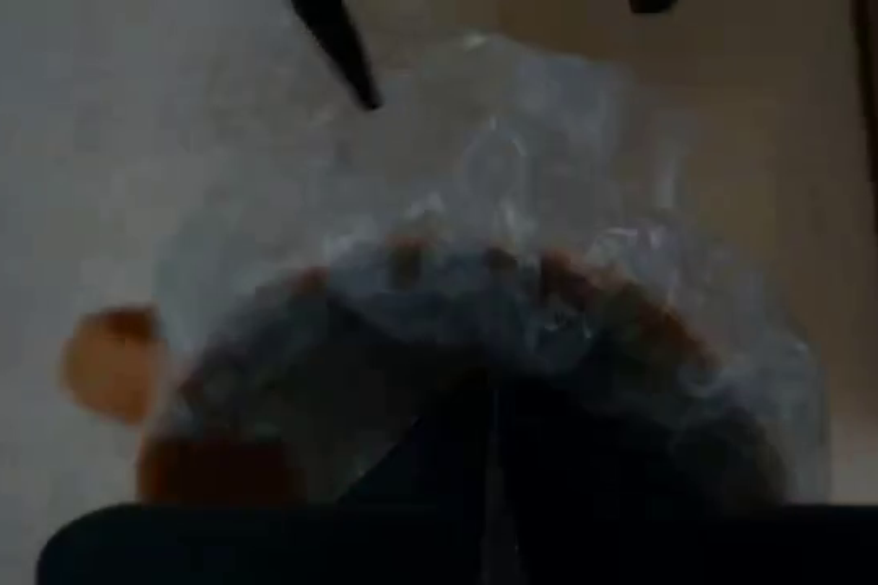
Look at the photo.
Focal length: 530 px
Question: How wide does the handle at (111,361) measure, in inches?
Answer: ~1.3in

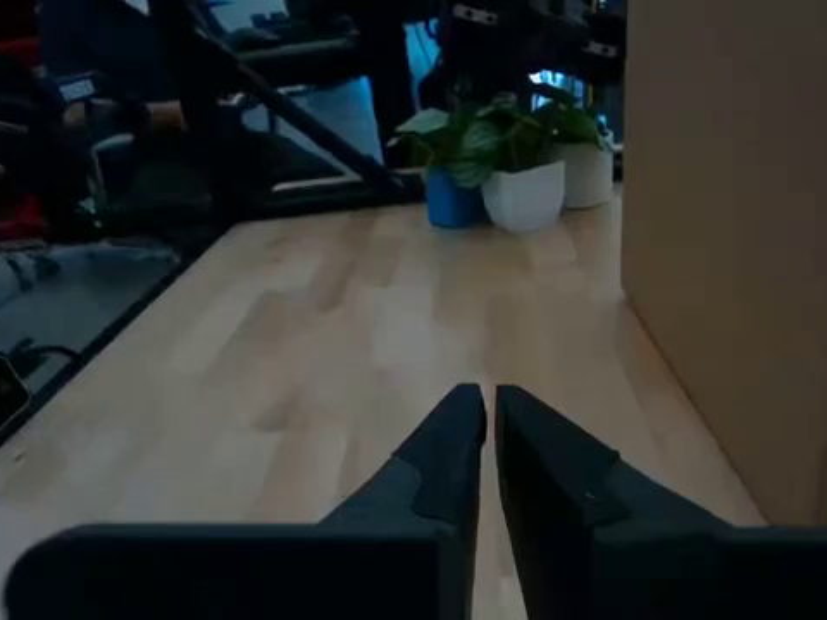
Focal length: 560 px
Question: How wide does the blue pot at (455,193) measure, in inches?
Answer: ~2.5in

